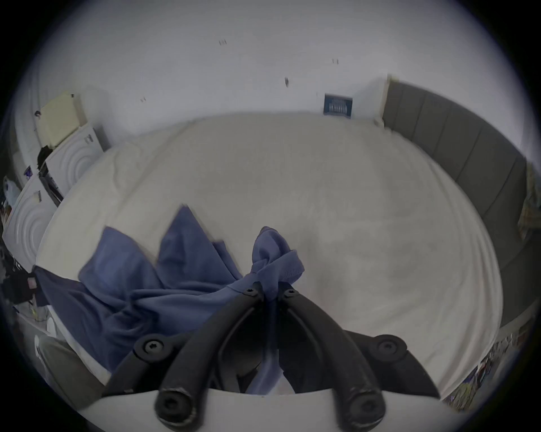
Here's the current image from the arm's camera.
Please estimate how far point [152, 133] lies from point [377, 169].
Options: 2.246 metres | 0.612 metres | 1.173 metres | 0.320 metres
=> 1.173 metres
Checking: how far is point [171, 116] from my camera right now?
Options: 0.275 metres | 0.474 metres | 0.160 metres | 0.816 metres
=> 0.816 metres
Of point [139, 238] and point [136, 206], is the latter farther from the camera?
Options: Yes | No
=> Yes
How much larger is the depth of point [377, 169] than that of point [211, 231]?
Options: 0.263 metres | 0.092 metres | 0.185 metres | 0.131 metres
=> 0.092 metres
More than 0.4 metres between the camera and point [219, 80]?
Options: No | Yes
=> Yes
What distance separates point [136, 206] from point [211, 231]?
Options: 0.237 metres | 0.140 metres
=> 0.237 metres
